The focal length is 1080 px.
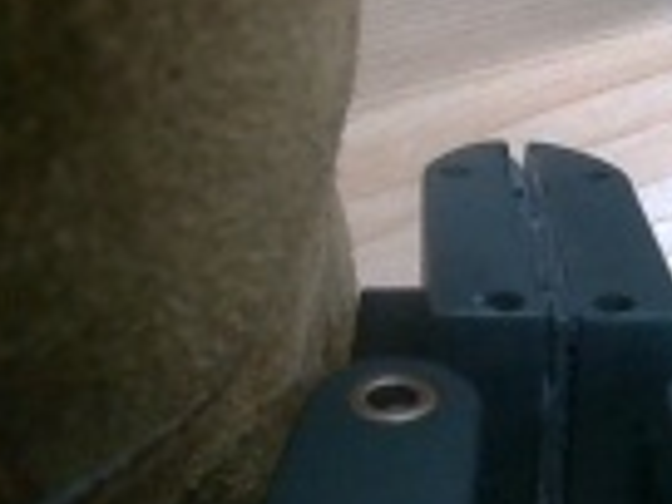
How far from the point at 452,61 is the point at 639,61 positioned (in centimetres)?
3.7

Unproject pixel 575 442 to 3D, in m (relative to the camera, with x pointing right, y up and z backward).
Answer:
(0.020, -0.015, -0.085)

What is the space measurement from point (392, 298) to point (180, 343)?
0.028 metres

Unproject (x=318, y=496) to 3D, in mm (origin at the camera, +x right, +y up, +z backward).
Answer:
(-1, -15, -67)

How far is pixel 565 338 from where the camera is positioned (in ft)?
0.281

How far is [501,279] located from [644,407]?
0.63 inches

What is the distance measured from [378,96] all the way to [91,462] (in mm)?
140

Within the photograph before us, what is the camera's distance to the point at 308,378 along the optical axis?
8.6 centimetres

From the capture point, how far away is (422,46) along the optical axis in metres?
0.210

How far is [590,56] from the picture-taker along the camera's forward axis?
0.681 feet

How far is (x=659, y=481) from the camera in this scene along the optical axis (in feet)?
0.252

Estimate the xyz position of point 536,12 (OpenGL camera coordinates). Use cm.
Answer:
(4.1, 4.9, -21.5)

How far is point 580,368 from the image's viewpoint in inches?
3.33

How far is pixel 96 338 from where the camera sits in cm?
6.9

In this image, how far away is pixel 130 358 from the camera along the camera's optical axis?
0.069 metres

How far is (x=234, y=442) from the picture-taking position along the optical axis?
8.0cm
